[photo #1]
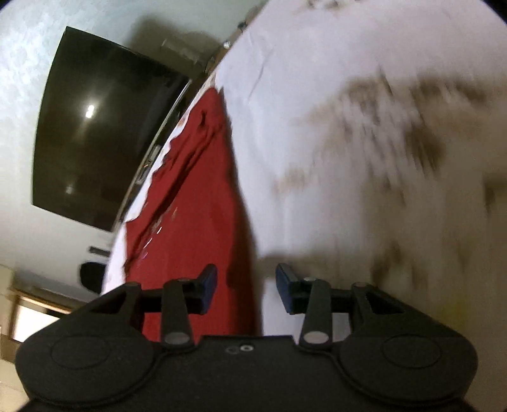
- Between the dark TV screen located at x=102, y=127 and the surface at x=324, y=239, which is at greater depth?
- the dark TV screen located at x=102, y=127
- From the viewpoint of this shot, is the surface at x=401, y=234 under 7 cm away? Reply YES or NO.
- NO
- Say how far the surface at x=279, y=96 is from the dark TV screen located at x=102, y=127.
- 108.7 cm
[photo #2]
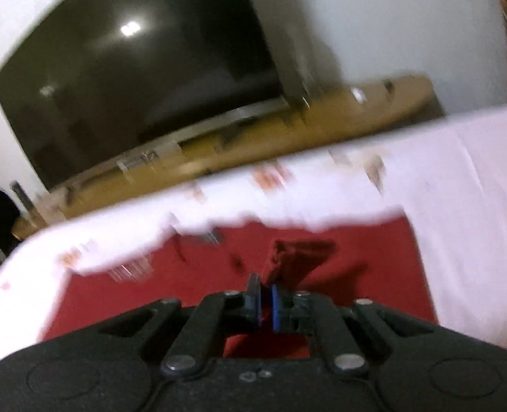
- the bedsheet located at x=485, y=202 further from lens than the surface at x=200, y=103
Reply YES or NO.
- NO
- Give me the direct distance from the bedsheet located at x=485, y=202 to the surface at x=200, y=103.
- 80.8 cm
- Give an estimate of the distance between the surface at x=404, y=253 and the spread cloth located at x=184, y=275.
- 23.8 cm
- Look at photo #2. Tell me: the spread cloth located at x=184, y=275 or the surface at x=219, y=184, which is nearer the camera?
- the spread cloth located at x=184, y=275
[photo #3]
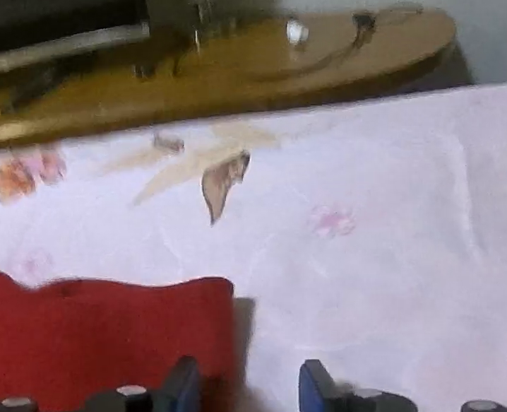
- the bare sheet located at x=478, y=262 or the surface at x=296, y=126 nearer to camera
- the bare sheet located at x=478, y=262
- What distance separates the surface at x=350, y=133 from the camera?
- 32.9 cm
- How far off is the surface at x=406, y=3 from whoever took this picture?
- 96.5 cm
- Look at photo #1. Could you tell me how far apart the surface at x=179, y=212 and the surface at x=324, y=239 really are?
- 24.5 cm
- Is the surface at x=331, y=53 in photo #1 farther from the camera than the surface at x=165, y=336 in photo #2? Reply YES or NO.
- YES
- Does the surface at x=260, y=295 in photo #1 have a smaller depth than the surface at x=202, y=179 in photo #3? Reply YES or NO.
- YES
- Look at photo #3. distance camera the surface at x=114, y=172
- 32.5 cm
